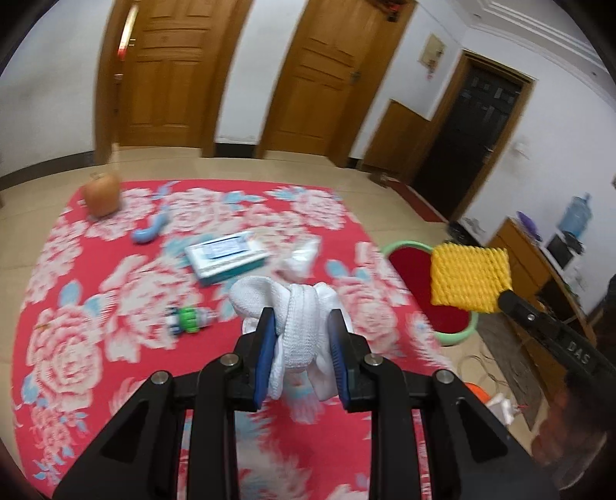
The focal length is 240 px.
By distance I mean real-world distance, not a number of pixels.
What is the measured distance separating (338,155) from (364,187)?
1.529ft

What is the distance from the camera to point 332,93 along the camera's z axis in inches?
73.67

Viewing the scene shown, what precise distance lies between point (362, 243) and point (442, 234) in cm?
205.7

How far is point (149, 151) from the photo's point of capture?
1475mm

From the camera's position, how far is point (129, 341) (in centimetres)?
17.1

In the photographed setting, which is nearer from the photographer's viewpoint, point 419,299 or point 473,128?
point 419,299

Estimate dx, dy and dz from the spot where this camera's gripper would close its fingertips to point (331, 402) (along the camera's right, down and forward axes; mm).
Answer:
(26, 109, 66)

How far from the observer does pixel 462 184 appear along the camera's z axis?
212.9 cm

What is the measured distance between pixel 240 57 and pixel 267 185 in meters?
1.448

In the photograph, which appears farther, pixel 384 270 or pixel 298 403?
pixel 384 270

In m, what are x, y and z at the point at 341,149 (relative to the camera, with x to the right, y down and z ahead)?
(0.373, -1.080, 2.227)

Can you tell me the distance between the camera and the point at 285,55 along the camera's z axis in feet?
4.150

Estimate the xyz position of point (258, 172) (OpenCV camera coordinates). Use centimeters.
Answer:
(-35.3, -62.3, 168.3)

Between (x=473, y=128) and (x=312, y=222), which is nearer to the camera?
(x=312, y=222)

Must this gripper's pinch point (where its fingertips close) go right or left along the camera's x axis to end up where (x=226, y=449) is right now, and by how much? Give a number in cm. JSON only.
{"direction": "left", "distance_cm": 2.0}

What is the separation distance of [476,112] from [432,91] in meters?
0.563

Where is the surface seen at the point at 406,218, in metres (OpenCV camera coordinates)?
(0.898, -0.322, 1.951)

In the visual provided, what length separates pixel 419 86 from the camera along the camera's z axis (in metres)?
1.821

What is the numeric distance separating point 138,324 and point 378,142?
259.0 centimetres

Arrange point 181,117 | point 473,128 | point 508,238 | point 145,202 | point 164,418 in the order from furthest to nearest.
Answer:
point 473,128 > point 181,117 > point 508,238 > point 145,202 > point 164,418

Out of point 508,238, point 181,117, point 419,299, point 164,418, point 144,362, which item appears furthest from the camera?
point 181,117

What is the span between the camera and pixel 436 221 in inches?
86.99

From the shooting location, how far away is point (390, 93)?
5.952 ft

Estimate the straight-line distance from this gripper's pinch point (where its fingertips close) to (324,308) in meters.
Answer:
0.017

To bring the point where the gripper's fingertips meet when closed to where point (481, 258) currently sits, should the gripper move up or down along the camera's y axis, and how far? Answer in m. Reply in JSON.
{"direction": "up", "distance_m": 0.032}

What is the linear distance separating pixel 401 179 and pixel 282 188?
2.728 metres

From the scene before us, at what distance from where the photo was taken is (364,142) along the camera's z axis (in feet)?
7.227
